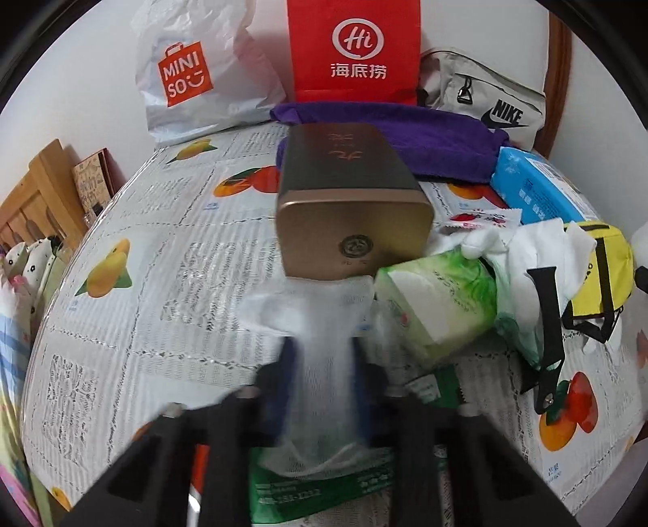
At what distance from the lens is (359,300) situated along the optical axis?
143 millimetres

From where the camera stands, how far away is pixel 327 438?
0.321 ft

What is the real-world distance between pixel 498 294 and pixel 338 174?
108 mm

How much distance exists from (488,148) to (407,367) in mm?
388

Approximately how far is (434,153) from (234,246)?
0.670 ft

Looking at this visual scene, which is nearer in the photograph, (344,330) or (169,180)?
(344,330)

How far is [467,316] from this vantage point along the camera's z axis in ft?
0.350

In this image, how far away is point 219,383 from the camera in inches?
4.50

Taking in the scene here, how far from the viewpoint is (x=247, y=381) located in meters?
0.116

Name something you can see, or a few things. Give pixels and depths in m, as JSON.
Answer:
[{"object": "thin white gauzy cloth", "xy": [320, 356], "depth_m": 0.125}, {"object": "green tissue pack", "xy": [441, 300], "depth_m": 0.111}, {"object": "bronze rectangular tin", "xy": [348, 199], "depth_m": 0.108}]

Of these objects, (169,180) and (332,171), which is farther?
(169,180)

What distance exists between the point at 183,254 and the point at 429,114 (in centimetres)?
43.7

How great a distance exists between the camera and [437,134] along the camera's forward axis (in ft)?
1.033

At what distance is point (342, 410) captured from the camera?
106 millimetres

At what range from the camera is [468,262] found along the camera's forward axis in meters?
0.128

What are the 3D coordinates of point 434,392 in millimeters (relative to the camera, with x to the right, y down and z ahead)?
(59, 58, 110)

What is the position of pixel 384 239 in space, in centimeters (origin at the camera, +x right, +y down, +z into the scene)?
(3.4, -2.2, 12.6)

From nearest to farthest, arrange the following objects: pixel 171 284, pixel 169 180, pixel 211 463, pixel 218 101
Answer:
pixel 211 463
pixel 171 284
pixel 169 180
pixel 218 101
